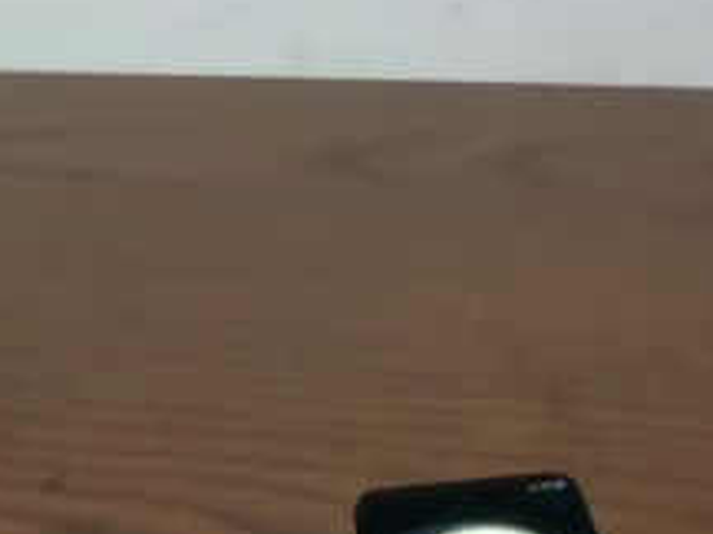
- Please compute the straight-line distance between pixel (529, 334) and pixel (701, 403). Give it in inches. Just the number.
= 2.7
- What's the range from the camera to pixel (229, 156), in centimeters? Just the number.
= 53.4
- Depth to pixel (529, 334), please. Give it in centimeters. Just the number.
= 40.7
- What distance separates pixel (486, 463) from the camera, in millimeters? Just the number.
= 348
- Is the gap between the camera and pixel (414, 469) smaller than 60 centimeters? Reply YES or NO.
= YES
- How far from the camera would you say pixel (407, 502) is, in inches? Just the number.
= 13.0
